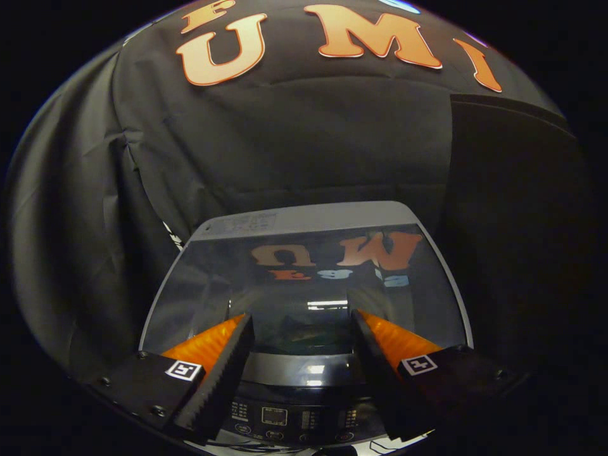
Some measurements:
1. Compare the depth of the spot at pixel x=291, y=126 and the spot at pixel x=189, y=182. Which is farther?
spot at pixel x=189, y=182
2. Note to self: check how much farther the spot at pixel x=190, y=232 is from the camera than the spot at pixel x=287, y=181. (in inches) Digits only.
4.0
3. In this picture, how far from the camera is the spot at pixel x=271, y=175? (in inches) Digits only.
24.5
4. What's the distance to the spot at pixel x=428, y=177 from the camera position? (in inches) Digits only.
21.8
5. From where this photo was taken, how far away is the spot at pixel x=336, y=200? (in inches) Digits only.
25.6
